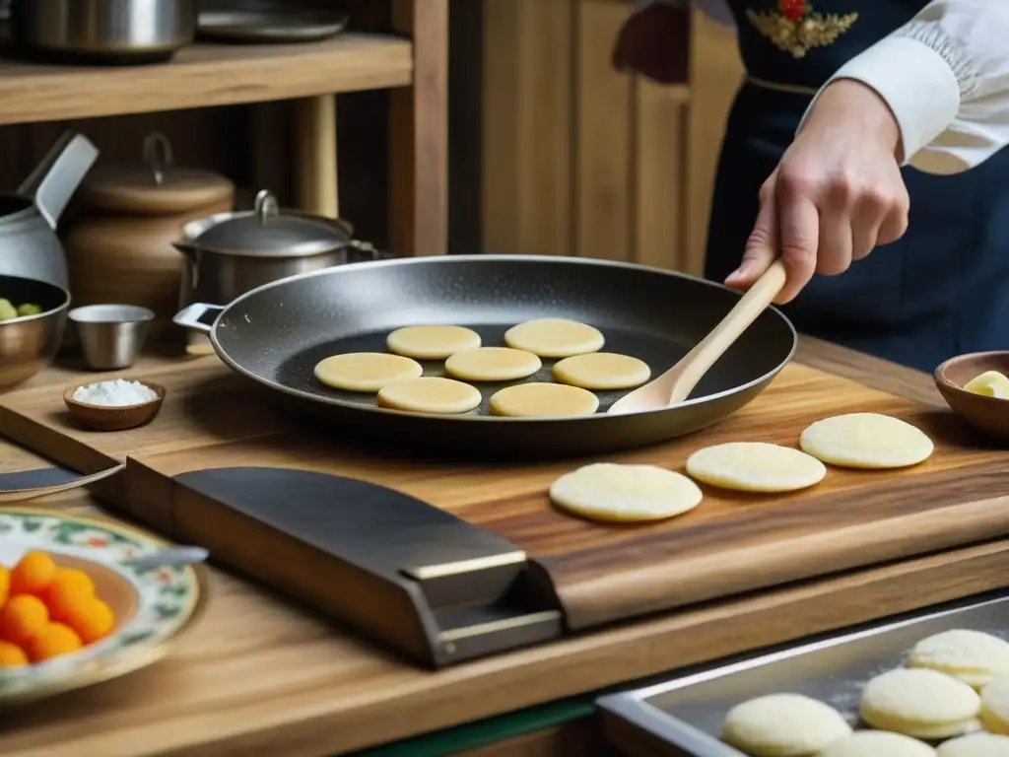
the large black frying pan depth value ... 2.10 m
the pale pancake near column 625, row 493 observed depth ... 1.69 m
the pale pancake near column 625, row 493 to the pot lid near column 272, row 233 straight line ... 0.53 m
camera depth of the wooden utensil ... 1.86 m
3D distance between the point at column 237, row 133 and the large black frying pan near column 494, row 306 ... 0.61 m
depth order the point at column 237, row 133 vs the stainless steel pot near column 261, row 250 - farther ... the point at column 237, row 133
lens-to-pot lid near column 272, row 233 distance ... 2.11 m
